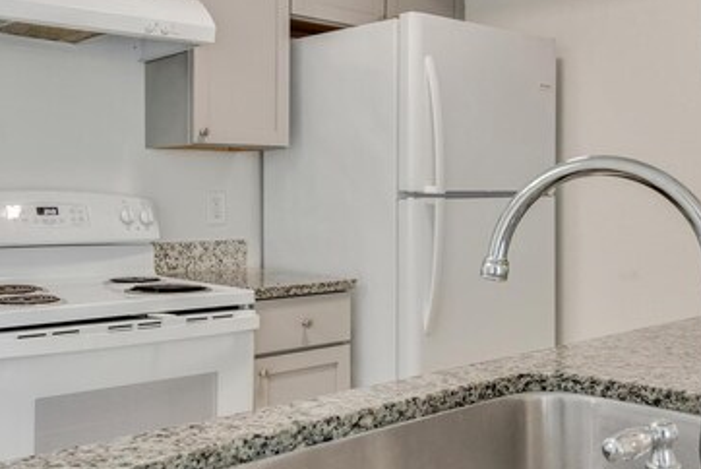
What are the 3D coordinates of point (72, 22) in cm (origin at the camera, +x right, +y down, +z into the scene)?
(-78, -60, 243)

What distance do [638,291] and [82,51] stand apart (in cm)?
221

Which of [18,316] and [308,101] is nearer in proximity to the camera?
[18,316]

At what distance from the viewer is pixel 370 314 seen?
3.04m

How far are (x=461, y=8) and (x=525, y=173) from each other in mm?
976

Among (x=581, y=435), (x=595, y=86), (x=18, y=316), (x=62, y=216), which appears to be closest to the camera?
(x=581, y=435)

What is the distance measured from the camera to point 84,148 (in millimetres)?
3009

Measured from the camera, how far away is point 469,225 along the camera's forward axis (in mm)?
3024

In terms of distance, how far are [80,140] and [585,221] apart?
194 cm

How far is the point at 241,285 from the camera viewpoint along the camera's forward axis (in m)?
2.81

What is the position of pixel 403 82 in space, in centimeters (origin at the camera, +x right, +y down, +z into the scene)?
(18, -51, 291)

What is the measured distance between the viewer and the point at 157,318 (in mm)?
2395

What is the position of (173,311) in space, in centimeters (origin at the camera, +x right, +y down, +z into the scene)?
(-49, 21, 245)

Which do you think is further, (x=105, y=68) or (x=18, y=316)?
(x=105, y=68)

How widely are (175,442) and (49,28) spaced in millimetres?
1995

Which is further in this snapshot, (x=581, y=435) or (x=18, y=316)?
(x=18, y=316)

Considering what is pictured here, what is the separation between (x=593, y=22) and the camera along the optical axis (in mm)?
3391

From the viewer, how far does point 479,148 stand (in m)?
3.07

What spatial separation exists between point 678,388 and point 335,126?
82.3 inches

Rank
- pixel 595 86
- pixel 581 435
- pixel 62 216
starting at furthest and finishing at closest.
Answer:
pixel 595 86, pixel 62 216, pixel 581 435

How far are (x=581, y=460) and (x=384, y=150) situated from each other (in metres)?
1.82

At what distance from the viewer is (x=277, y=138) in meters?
3.16

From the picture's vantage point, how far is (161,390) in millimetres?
2447
